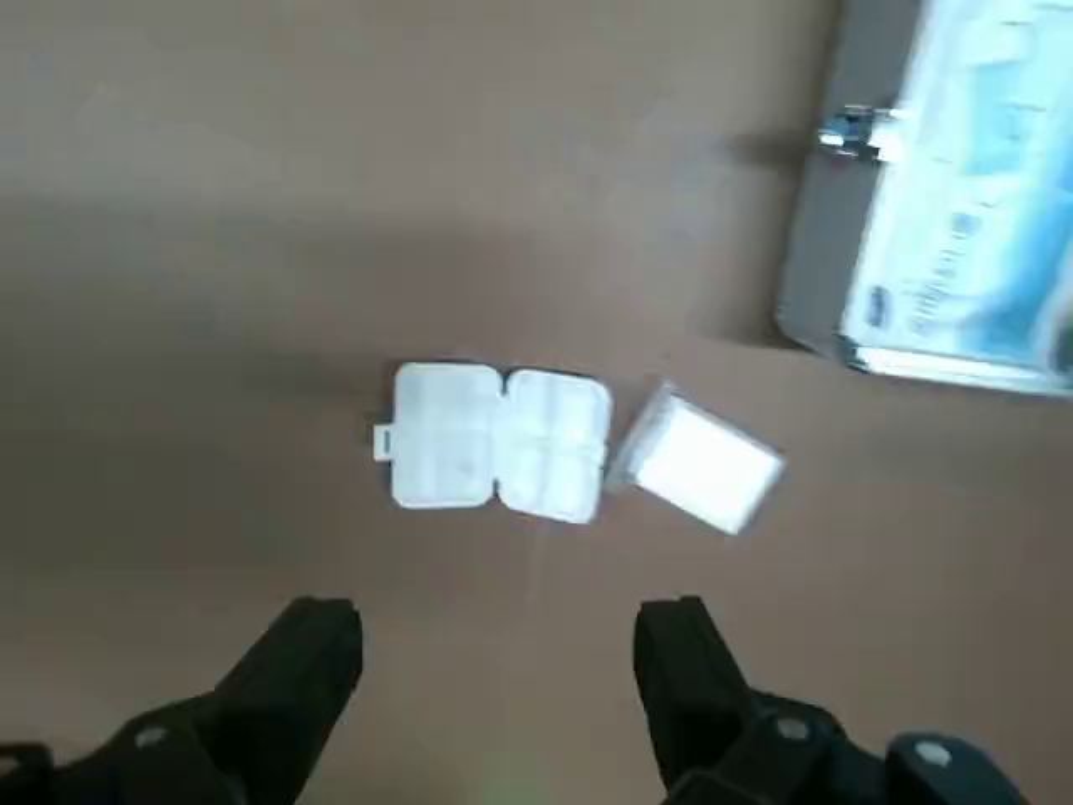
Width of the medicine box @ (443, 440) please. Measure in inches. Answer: ~4.1 inches.
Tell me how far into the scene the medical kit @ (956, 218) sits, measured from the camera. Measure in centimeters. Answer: ~37.0 centimeters.
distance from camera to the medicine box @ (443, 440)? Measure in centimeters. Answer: ~48.4 centimeters.
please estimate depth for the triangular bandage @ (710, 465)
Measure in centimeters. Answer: ~49.3 centimeters.
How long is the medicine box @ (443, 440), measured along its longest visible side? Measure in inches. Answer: ~6.8 inches.
